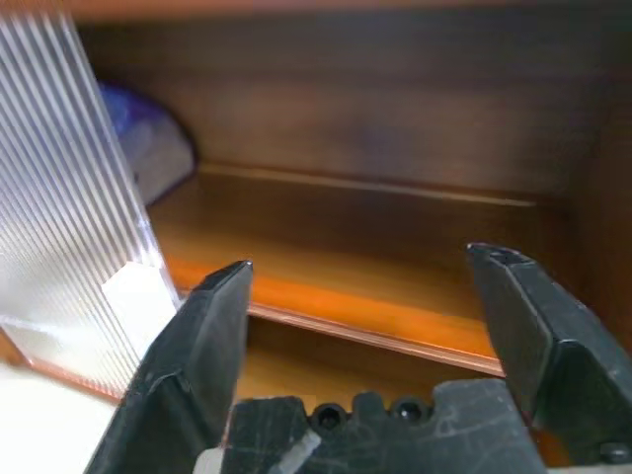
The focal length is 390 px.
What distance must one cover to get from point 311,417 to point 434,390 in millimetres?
22

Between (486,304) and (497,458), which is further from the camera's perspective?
(486,304)

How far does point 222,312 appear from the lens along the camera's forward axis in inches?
3.40

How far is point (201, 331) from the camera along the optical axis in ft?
0.25

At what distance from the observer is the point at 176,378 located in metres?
0.07

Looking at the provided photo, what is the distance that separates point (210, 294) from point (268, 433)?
0.04 metres

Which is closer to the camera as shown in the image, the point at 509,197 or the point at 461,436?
the point at 461,436

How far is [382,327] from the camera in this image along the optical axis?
27.9cm

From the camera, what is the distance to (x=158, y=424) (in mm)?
65

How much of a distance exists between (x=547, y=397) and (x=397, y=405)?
0.03m

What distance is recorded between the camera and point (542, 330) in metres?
0.07

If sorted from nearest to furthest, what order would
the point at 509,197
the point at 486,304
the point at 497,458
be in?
the point at 497,458, the point at 486,304, the point at 509,197

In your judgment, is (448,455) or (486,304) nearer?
(448,455)

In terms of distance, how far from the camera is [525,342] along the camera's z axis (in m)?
0.07

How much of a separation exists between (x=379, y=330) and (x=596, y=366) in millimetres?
221

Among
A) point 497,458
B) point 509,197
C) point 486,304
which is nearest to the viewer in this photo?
point 497,458

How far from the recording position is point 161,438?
65mm

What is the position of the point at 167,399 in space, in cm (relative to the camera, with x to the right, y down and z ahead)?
(-2.5, 2.8, 6.6)

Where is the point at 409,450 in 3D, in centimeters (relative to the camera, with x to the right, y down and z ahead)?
(1.5, 3.2, 5.8)

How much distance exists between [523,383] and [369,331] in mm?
209

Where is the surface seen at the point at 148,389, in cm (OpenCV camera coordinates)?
(-2.8, 2.6, 6.5)

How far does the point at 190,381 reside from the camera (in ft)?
0.23

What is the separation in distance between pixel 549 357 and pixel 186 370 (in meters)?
0.07
